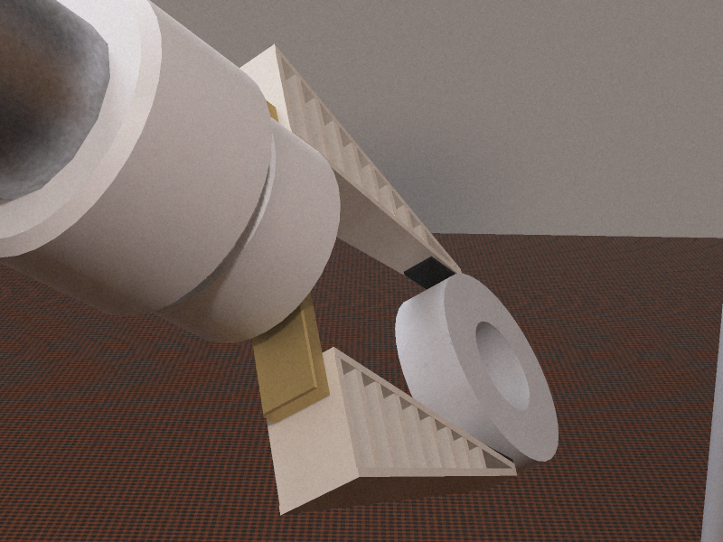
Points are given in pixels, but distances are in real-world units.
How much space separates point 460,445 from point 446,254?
0.085 metres

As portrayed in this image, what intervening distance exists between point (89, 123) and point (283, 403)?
0.086m

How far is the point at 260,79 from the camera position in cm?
36.6

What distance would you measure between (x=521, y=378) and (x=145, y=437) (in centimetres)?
212.8

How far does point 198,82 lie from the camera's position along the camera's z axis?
0.267 meters

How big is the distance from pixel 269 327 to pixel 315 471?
38 mm

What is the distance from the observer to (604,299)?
3491 mm

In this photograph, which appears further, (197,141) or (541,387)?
(541,387)

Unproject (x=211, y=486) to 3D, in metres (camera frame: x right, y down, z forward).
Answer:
(-0.273, 0.391, 2.253)

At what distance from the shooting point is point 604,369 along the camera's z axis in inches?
114.47

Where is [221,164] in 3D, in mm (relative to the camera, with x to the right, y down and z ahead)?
(-30, -23, 270)

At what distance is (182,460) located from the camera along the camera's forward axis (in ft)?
7.760

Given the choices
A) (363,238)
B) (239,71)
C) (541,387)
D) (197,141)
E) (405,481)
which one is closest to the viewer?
(197,141)

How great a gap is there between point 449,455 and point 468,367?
0.138ft

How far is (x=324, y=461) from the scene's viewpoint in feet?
0.972

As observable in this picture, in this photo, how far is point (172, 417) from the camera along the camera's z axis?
257.6 cm

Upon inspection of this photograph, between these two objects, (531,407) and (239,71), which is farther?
(531,407)

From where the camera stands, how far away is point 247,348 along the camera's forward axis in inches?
119.08

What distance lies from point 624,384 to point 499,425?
2.506 m

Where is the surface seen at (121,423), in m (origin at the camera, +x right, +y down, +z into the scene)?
(-0.492, 0.312, 2.542)

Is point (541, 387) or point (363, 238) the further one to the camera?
point (541, 387)

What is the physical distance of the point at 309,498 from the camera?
29.5 cm

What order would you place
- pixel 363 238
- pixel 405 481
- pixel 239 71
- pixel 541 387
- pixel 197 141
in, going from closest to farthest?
pixel 197 141
pixel 239 71
pixel 405 481
pixel 363 238
pixel 541 387
